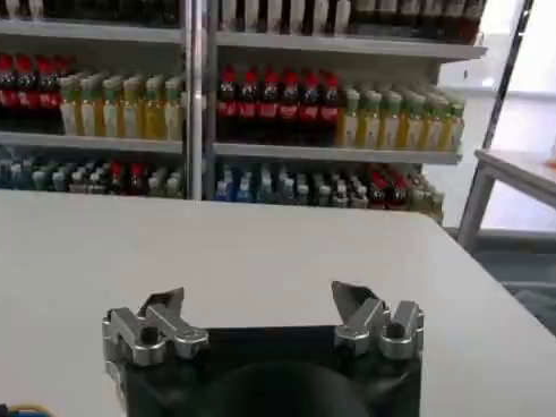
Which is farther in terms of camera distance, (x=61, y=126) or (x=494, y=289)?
(x=61, y=126)

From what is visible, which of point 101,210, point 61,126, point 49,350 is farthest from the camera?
point 61,126

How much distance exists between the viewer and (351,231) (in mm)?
600

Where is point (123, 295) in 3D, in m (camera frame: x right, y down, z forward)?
(-0.169, 0.095, 0.397)

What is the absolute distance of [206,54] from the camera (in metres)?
1.162

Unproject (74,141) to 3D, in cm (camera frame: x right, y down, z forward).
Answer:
(-70.6, -23.3, 125.0)

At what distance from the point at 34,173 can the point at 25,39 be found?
0.558 meters

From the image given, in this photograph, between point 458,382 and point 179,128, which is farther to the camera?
point 179,128

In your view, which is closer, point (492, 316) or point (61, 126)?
point (492, 316)

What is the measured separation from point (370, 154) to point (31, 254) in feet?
3.684

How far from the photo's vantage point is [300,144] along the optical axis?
1325mm

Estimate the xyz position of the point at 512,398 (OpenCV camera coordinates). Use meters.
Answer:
(0.196, 0.159, 0.323)

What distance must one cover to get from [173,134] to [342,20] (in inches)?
26.54

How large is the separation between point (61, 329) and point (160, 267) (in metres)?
0.134

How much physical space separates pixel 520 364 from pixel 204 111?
42.60 inches

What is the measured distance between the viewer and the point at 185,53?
3.690 feet

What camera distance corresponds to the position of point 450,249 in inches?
22.53

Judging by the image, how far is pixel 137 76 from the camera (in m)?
1.320

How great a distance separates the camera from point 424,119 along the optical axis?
1345 mm

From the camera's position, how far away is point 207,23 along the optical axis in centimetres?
113.2

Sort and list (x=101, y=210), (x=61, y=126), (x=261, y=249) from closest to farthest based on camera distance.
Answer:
1. (x=261, y=249)
2. (x=101, y=210)
3. (x=61, y=126)

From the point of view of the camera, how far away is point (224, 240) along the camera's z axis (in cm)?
53.2

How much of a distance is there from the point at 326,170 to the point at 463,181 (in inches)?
31.20
